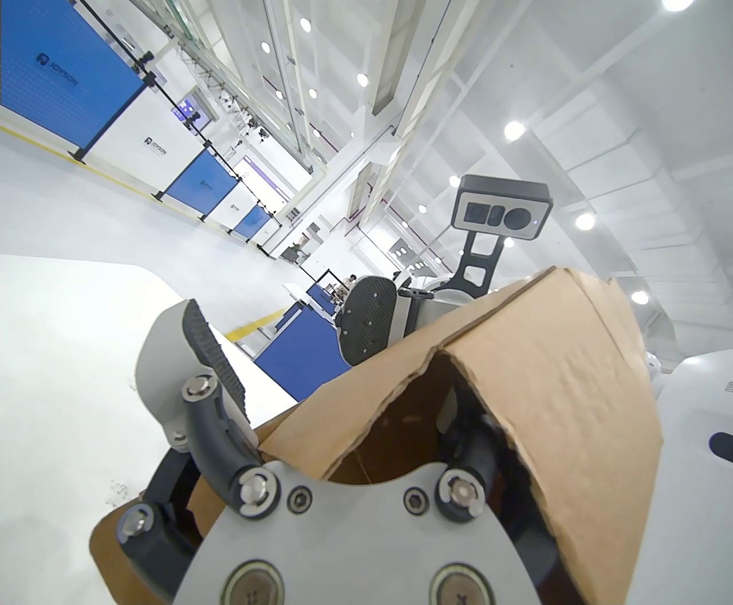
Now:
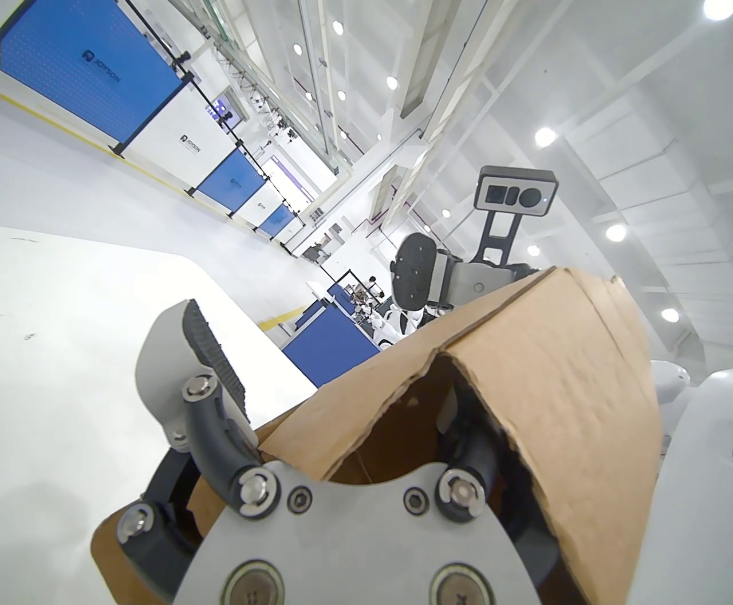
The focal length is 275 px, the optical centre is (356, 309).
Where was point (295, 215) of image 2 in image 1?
[271, 216]
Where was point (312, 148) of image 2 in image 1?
[285, 147]
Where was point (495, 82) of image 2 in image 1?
[464, 78]
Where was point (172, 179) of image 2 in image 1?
[138, 183]
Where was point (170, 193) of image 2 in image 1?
[137, 198]
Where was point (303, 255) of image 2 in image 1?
[282, 256]
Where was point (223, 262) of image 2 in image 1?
[197, 268]
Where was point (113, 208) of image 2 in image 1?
[75, 217]
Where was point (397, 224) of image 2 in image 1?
[375, 222]
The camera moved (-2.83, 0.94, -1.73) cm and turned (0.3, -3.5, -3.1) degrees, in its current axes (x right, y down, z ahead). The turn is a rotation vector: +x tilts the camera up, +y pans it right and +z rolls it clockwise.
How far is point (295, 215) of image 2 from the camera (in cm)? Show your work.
Same point in image 1: (271, 216)
Lens distortion: small
With the camera's turn undone = (271, 216) rotated by (-0.3, 3.5, 3.1) degrees = (294, 215)
Parallax in x = 294 − 295 = -1 px, too small to triangulate
Depth by eye ≈ 608.3 cm
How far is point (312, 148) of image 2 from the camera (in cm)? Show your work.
Same point in image 1: (285, 147)
Lens distortion: small
With the camera's turn undone = (285, 147) rotated by (-0.3, 3.5, 3.1) degrees = (311, 148)
Parallax in x = 311 − 312 = -1 px, too small to triangulate
Depth by eye ≈ 608.8 cm
